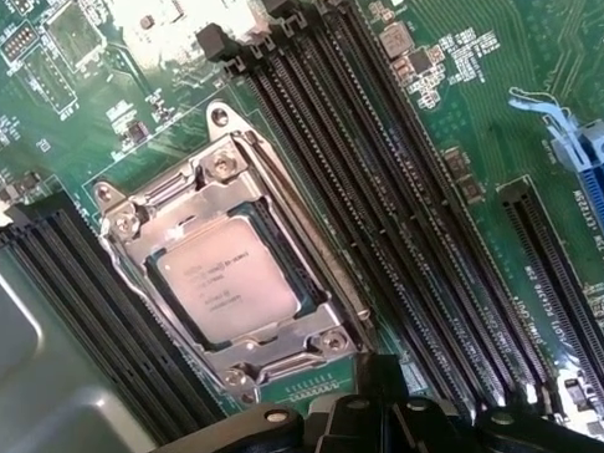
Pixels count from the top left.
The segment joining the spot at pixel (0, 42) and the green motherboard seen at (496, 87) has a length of 16 cm.
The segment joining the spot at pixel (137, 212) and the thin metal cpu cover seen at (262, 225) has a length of 5 cm.
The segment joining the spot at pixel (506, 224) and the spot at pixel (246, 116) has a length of 8 cm.
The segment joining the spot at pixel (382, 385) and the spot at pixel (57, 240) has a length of 13 cm.
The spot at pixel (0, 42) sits 17 cm from the camera.
